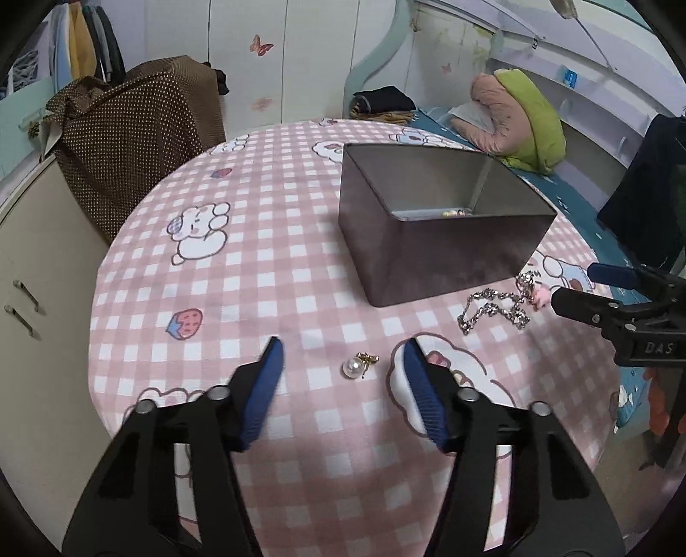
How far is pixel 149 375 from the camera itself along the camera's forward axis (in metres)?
0.117

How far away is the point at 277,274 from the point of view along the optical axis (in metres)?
0.176

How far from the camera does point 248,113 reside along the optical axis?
1177 mm

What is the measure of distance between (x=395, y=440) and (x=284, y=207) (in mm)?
200

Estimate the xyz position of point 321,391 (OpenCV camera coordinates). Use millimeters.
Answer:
(-11, 60, 127)

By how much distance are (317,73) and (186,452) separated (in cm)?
160.0

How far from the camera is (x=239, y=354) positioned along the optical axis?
136 mm

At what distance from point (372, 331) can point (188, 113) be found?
0.730 meters

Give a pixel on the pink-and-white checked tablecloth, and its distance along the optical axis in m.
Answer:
(257, 279), 0.172 m

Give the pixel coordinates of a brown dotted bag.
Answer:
[128,142]

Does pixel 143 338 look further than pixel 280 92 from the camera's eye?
No

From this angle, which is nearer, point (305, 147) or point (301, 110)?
point (305, 147)

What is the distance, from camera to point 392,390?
0.129 m

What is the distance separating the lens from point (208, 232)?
0.660 feet

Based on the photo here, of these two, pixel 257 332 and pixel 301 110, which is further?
pixel 301 110

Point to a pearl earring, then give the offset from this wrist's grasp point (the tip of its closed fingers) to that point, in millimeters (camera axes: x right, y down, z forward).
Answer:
(356, 365), offset (7, 14, 7)

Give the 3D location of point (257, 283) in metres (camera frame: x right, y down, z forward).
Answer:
(-0.057, 0.005, 0.170)

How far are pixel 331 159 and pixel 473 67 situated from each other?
1.969m

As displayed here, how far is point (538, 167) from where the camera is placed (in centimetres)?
109.8

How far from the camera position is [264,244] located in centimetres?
19.4
